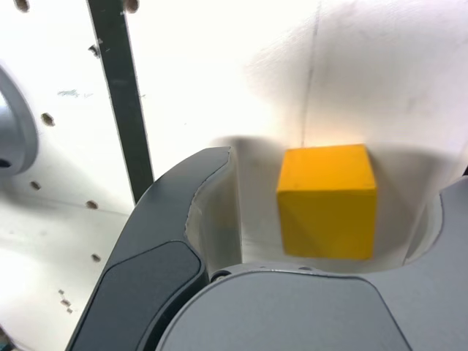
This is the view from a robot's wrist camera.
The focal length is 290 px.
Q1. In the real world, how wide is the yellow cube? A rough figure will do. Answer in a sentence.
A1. I'd estimate 39 mm.

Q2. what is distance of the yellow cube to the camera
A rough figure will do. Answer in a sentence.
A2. The camera is 123 mm from the yellow cube.

